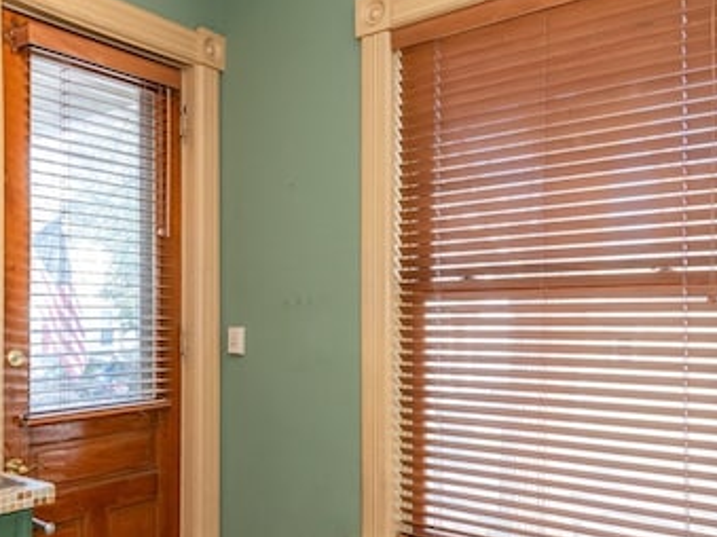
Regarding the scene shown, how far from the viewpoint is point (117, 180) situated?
9.20 feet

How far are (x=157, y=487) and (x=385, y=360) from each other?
111cm

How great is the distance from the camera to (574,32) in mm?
2441

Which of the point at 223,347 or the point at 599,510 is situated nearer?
the point at 599,510

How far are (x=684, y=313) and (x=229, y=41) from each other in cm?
209

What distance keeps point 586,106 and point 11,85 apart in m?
1.87

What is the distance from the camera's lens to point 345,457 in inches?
109

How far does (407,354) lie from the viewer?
269cm

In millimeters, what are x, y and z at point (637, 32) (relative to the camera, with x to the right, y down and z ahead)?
(796, -681, 2345)

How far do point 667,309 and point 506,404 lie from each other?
55cm

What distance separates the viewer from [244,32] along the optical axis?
3166 millimetres

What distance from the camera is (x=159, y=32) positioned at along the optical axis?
2.92 metres

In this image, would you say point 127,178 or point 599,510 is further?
point 127,178

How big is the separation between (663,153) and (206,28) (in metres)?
1.88

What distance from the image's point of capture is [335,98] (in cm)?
288

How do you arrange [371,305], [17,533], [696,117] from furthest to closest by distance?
1. [371,305]
2. [696,117]
3. [17,533]

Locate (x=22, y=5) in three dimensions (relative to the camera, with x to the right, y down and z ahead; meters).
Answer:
(-1.15, -0.90, 2.43)

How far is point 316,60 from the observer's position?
2942mm

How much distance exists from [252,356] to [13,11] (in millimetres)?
1571

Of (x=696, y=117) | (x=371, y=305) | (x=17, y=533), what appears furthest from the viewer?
(x=371, y=305)

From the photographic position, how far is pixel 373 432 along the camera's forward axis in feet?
8.80

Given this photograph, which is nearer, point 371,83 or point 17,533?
point 17,533

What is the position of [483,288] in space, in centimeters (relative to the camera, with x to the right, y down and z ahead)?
(40, 7, 252)
